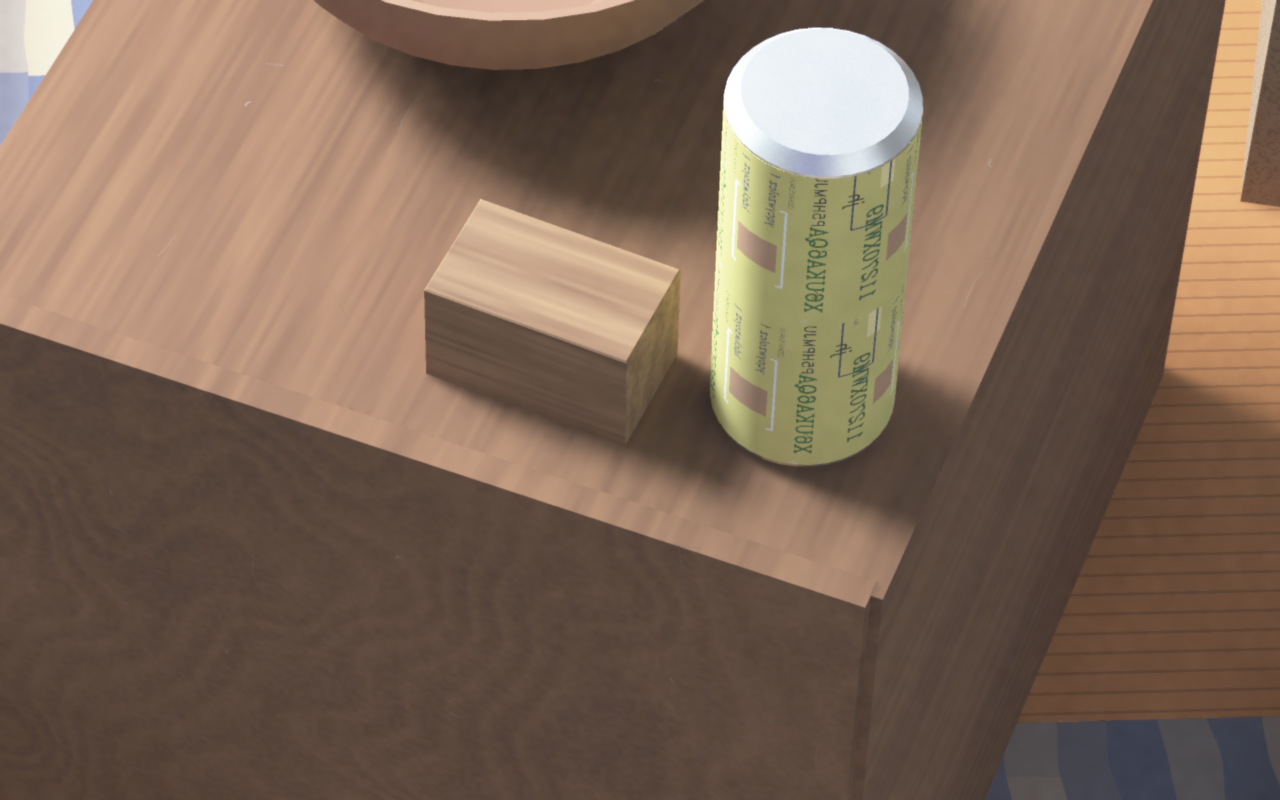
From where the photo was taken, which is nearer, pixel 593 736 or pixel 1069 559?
pixel 593 736

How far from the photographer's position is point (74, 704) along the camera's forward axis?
5.113ft

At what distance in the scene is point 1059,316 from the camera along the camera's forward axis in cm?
151.8

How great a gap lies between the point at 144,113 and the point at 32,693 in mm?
212

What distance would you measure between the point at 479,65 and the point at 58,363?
152 mm

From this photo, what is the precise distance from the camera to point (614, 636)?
1412 millimetres

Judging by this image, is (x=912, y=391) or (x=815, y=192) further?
(x=912, y=391)

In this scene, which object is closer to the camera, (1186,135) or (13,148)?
(13,148)

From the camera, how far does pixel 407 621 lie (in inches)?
57.01

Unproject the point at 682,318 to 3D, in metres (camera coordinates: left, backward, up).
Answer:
(-0.012, -1.418, 0.024)

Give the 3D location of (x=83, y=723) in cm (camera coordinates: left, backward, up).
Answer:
(17.9, -156.5, -10.4)

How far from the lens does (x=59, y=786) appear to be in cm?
160.2

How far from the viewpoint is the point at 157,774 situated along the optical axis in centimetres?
157.2

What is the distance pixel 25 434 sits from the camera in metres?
1.45

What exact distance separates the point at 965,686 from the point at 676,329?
0.23 metres

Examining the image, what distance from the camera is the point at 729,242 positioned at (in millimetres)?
1325

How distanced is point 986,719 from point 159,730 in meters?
0.29
